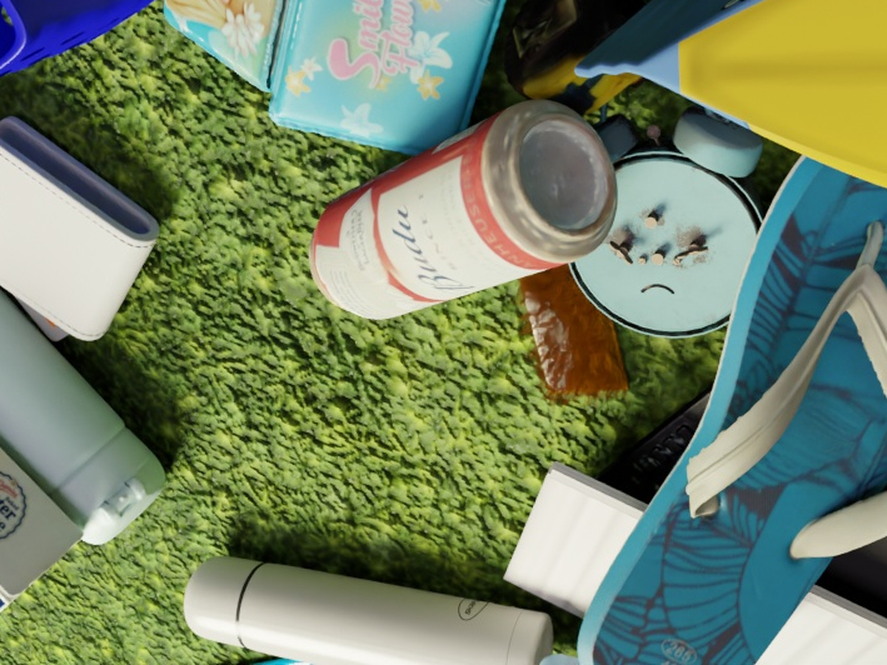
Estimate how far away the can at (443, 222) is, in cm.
51.3
